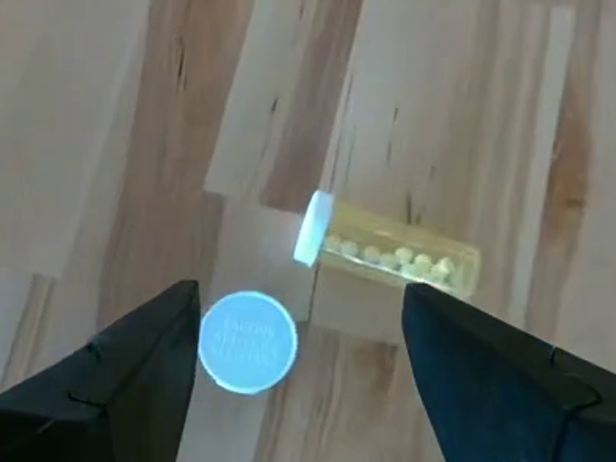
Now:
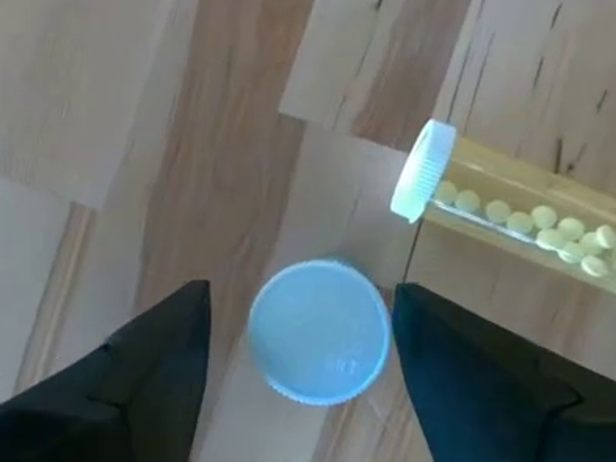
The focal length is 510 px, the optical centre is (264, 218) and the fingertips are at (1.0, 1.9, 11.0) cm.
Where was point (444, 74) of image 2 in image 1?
[324, 157]
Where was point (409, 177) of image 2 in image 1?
[306, 233]
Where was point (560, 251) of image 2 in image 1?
[418, 279]
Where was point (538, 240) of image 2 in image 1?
[402, 272]
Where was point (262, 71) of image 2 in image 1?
[189, 160]
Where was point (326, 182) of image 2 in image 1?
[244, 241]
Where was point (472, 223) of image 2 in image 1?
[355, 264]
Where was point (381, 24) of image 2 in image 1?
[276, 122]
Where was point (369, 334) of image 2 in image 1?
[284, 341]
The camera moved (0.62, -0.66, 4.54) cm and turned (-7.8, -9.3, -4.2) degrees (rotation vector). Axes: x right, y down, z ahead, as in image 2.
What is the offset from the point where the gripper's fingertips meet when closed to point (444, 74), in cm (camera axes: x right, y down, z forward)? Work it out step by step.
Match in image 1: (324, 157)
Lens distortion: small
Corrected for the turn = (324, 157) rotated by (7.8, 9.3, 4.2) degrees = (420, 90)
Shift in x = 420 - 444 = -24 px
Pixels from centre = 420 - 264 = 156 px
Depth = (focal length * move right - pixels from centre * move ahead) / shift = (510 * 0.62 - 156 * 4.54) / (-24) = (316.2 - 708.24) / (-24) = -392.04 / (-24) = 16.3 cm
Right of the camera = (x - centre x) * depth / focal length = (444 - 264) * 16.3 / 510 = 5.8 cm
Down from the camera = (y - centre y) * depth / focal length = (74 - 218) * 16.3 / 510 = -4.6 cm
Offset = (right, down, depth) - fingertips = (5.8, -4.6, 16.3) - (1.0, 1.9, 11.0) = (4.8, -6.5, 5.3) cm
Would closing now pinch that exact spot? no
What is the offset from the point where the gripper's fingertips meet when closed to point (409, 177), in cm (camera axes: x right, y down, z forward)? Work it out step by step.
Match in image 1: (306, 233)
Lens distortion: small, but there's too little parallax to triangulate reliably
Estimated depth: about 14.9 cm
Right of the camera = (x - centre x) * depth / focal length = (409 - 264) * 14.9 / 510 = 4.2 cm
Down from the camera = (y - centre y) * depth / focal length = (177 - 218) * 14.9 / 510 = -1.2 cm
Offset = (right, down, depth) - fingertips = (4.2, -1.2, 14.9) - (1.0, 1.9, 11.0) = (3.2, -3.1, 3.9) cm
Would closing now pinch that exact spot? no
